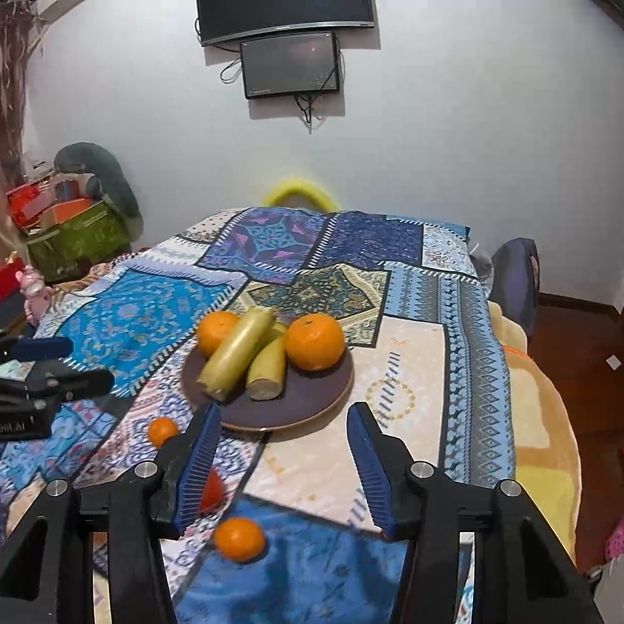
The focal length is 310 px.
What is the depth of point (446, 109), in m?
0.90
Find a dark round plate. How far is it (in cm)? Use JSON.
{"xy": [308, 395], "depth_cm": 32.0}
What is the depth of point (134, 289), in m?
0.50
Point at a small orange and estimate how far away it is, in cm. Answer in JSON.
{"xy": [314, 340], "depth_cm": 32.4}
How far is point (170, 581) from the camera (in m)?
0.17
